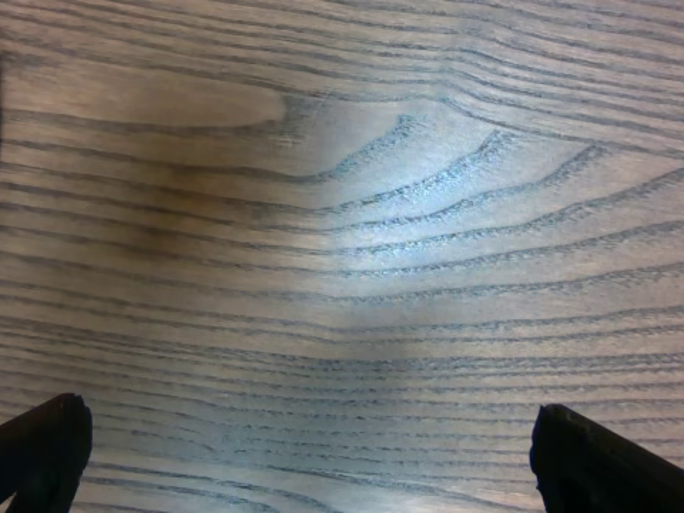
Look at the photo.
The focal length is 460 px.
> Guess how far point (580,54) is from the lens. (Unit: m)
0.148 meters.
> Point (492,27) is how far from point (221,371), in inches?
5.4 inches.
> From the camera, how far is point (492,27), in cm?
14.5 centimeters.
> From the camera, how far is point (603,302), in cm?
15.8 centimeters.
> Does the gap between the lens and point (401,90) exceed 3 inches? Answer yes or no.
Yes.
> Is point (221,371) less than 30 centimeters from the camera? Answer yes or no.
Yes.
